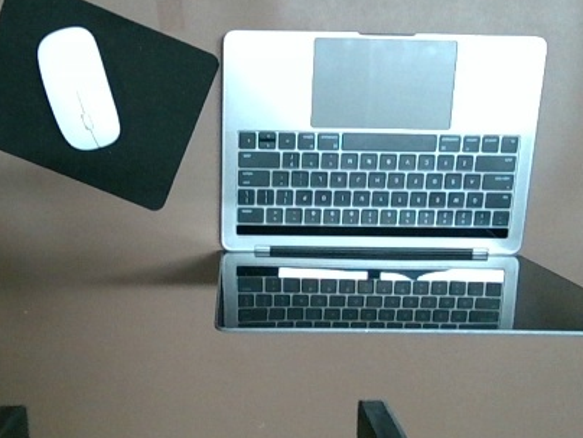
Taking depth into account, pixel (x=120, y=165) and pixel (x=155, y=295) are 5.4 in apart.
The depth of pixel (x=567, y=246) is 23.7 in.
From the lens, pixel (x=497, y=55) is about 21.4 in away.
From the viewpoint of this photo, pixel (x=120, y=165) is 20.9 in away.
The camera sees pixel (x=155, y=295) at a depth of 22.3 in.
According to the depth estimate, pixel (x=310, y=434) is 24.5 in from the camera.
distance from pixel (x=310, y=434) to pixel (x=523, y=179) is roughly 13.6 in
